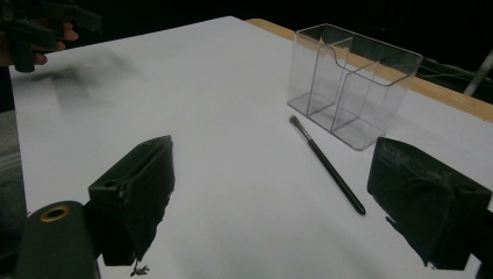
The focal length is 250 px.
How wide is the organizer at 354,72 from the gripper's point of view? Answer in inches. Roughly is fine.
The organizer at 354,72: about 5 in.
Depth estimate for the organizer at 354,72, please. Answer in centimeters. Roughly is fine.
Looks like 26 cm.
